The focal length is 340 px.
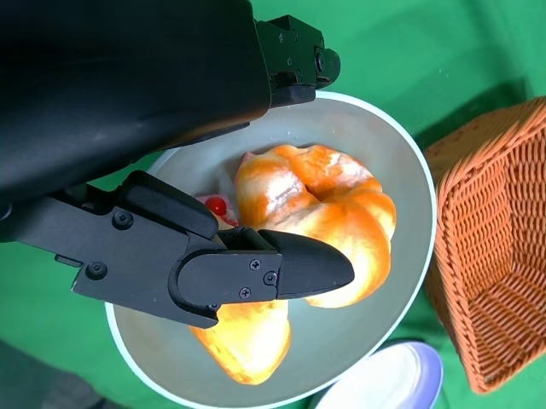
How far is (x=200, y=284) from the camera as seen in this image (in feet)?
0.336

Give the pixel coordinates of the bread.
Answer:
(341, 221)

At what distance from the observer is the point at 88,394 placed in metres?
0.275

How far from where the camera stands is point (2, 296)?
22.3cm

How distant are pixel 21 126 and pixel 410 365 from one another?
0.463 metres

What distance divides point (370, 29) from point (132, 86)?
225mm

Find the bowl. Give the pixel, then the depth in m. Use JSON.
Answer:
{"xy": [418, 196], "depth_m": 0.219}

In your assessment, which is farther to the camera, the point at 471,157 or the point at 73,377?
the point at 73,377

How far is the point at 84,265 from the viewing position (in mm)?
87

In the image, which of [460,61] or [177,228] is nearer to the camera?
[177,228]

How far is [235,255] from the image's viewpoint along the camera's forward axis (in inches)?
4.10

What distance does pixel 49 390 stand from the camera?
26.1cm

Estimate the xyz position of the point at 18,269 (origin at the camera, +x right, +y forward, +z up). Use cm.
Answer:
(-17.5, 22.1, -4.3)

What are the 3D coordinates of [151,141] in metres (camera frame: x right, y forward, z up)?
(-0.028, 0.073, 0.014)

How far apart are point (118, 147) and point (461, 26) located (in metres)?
0.298

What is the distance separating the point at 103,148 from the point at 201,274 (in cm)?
4.9

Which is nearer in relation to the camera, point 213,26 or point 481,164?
point 213,26

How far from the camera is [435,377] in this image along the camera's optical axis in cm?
41.6

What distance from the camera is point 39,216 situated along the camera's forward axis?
0.079 meters
